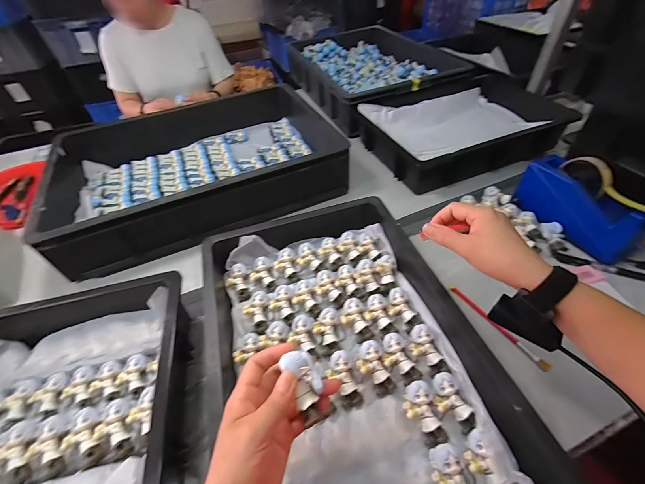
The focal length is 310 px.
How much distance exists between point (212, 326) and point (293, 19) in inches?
78.41

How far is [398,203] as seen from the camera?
27.84 inches

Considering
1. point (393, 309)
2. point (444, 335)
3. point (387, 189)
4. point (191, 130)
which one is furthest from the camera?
point (191, 130)

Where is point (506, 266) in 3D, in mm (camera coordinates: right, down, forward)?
(188, 25, 313)

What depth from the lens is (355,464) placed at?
0.33 m

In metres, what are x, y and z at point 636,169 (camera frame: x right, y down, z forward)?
(0.517, -0.119, 0.505)

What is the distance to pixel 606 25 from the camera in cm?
48.0

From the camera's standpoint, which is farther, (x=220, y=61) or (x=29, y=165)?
(x=220, y=61)

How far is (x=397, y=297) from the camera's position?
0.44 m

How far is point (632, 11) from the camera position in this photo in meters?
0.43

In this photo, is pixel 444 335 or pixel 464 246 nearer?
pixel 464 246

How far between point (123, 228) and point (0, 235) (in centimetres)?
28.2

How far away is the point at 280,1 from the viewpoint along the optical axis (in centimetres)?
172.6

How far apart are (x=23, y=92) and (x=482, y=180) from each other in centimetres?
254.9

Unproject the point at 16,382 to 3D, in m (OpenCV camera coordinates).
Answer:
(-0.428, 0.196, 0.429)

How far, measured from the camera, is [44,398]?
0.41m

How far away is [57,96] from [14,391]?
2.22 meters

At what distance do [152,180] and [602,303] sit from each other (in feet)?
2.67

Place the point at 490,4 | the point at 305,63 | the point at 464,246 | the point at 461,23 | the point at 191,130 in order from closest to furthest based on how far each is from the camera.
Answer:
the point at 464,246 → the point at 191,130 → the point at 305,63 → the point at 490,4 → the point at 461,23

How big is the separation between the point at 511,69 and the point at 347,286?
1023mm

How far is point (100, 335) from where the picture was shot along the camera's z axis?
1.457 feet

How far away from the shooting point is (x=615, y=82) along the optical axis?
18.80 inches

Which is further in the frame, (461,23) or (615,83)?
(461,23)
